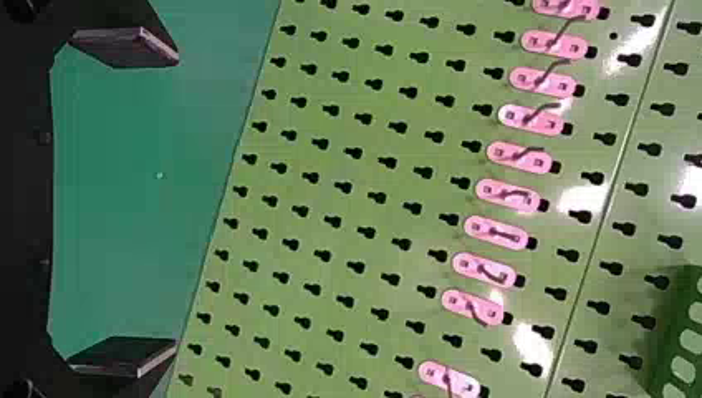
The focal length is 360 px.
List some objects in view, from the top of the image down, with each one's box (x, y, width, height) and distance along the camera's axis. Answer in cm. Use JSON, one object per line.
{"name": "green perforated metal panel", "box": [169, 0, 500, 398], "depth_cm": 52.1}
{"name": "green perforated metal panel", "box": [553, 2, 149, 396], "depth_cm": 44.4}
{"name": "pink oval tag", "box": [522, 30, 66, 30], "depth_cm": 47.5}
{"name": "pink oval tag", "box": [510, 66, 68, 34], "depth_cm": 48.5}
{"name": "pink oval tag", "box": [498, 104, 67, 32], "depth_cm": 47.8}
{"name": "pink oval tag", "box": [487, 141, 73, 33], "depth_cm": 48.0}
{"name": "pink oval tag", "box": [475, 179, 70, 33], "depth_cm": 48.1}
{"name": "pink oval tag", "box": [464, 216, 71, 34], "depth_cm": 49.1}
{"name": "pink oval tag", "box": [452, 252, 66, 37], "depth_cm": 48.9}
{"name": "pink oval tag", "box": [442, 290, 63, 37], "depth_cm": 48.4}

